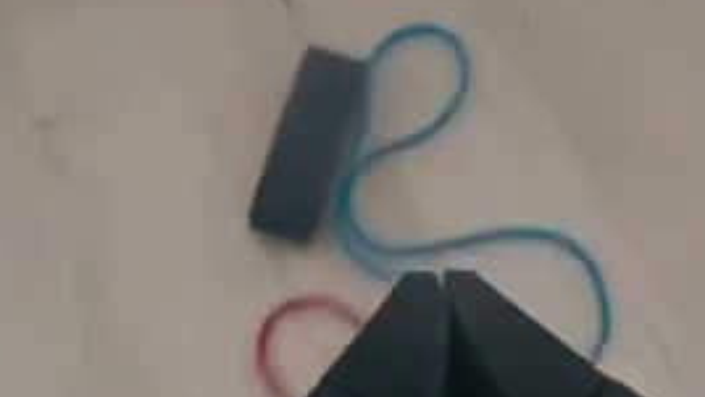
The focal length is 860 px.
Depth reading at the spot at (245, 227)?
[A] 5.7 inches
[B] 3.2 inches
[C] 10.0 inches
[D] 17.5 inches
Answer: [C] 10.0 inches
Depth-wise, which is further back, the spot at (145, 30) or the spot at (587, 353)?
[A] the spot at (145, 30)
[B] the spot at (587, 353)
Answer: [A] the spot at (145, 30)
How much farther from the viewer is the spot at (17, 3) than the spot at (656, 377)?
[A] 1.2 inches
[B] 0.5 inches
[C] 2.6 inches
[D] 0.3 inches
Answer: [C] 2.6 inches
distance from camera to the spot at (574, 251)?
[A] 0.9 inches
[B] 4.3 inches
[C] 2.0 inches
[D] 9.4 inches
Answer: [D] 9.4 inches
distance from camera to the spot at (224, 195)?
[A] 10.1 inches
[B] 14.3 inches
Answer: [A] 10.1 inches
